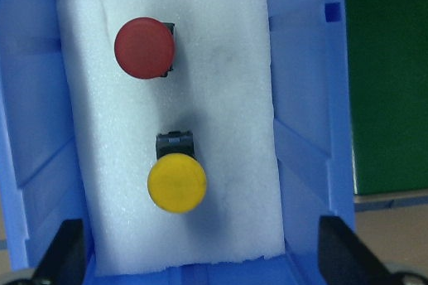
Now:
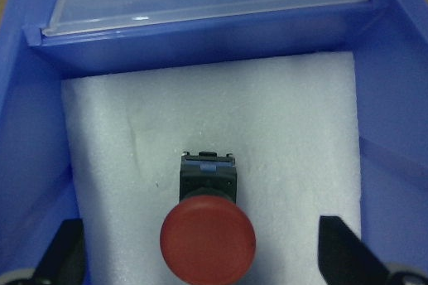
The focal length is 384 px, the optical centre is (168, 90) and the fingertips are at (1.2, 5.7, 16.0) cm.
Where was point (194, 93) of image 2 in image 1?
out of view
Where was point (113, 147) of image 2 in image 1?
[91, 23]
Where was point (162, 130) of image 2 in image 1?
[126, 10]
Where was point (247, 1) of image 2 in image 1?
out of view
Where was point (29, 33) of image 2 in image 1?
out of view
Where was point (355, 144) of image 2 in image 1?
[266, 23]
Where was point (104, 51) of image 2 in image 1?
out of view
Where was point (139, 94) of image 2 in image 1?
out of view
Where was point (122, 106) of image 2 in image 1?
out of view
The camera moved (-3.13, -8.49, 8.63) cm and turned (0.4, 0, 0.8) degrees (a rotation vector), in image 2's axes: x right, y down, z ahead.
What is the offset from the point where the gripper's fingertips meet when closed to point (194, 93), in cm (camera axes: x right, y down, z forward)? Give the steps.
Match in image 1: out of view, so can't triangulate
Depth by eye ≈ 22.4 cm
Right of the camera = (x - centre x) × depth / focal length = (194 - 168) × 22.4 / 384 = 1.5 cm
Down from the camera = (y - centre y) × depth / focal length = (93 - 90) × 22.4 / 384 = 0.2 cm
Offset = (right, down, depth) - fingertips = (1.5, 0.2, 22.4) - (1.2, 5.7, 16.0) = (0.3, -5.5, 6.4) cm
Between the fingers? no
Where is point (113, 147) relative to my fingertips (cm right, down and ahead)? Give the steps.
Match in image 1: (91, 23)
Lens distortion: small
Corrected for the turn = (91, 23) rotated by (-0.4, 0, -0.8) degrees = (90, 27)
Disparity in y = 27 - 147 = -120 px
Pixels from centre = 27 - 90 = -63 px
Depth = (focal length × move down - pixels from centre × move ahead) / disparity = (384 × (-8.49) - (-63) × 8.63) / (-120) = (-3260.16 - (-543.69)) / (-120) = -2716.47 / (-120) = 22.6 cm
Right of the camera = (x - centre x) × depth / focal length = (113 - 168) × 22.6 / 384 = -3.2 cm
Down from the camera = (y - centre y) × depth / focal length = (147 - 90) × 22.6 / 384 = 3.4 cm
Offset = (right, down, depth) - fingertips = (-3.2, 3.4, 22.6) - (1.2, 5.7, 16.0) = (-4.4, -2.3, 6.6) cm
Between the fingers? no
